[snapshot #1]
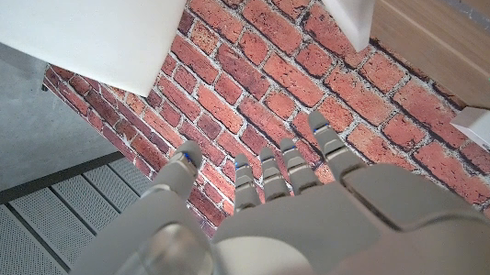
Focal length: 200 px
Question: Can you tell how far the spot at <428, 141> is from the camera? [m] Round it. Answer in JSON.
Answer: {"estimate_m": 0.50}

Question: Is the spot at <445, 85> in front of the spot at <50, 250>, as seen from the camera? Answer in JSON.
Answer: {"estimate": true}

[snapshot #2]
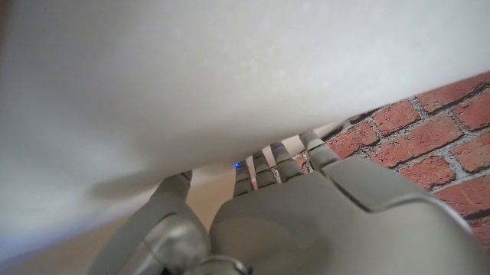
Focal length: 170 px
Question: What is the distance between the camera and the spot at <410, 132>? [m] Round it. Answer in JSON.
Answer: {"estimate_m": 0.42}

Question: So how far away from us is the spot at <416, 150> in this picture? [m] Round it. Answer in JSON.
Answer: {"estimate_m": 0.41}

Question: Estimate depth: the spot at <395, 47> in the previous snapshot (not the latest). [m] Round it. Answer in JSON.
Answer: {"estimate_m": 0.45}

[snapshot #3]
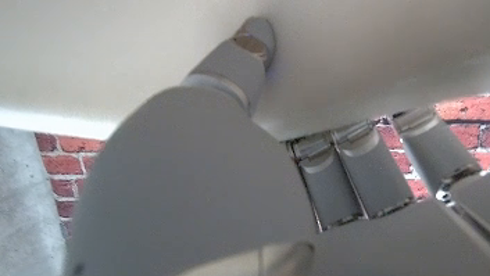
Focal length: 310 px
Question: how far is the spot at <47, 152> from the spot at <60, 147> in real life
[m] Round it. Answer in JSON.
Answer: {"estimate_m": 0.05}

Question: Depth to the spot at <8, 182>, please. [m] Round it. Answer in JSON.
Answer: {"estimate_m": 1.07}

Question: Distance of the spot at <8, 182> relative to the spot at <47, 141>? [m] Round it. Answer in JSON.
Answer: {"estimate_m": 0.18}

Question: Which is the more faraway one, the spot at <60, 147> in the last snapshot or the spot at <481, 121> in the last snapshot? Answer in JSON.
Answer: {"estimate": "spot at <60, 147> in the last snapshot"}

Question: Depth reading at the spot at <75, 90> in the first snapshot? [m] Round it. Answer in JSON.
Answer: {"estimate_m": 0.88}

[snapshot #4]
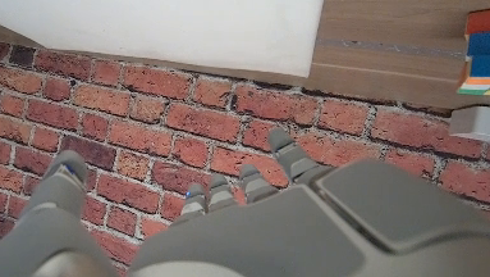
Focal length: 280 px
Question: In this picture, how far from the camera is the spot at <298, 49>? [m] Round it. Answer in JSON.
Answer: {"estimate_m": 0.40}

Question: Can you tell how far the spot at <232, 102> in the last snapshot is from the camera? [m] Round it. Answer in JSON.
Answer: {"estimate_m": 0.68}

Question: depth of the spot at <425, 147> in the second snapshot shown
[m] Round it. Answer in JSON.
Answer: {"estimate_m": 0.40}

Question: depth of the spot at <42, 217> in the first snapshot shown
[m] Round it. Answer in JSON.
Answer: {"estimate_m": 1.17}

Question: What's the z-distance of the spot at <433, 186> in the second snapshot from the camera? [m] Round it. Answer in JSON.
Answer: {"estimate_m": 0.38}

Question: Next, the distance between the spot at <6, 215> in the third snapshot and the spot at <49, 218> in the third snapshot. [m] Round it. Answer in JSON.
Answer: {"estimate_m": 0.11}

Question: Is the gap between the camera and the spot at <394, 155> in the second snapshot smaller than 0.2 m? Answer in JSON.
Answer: {"estimate": false}

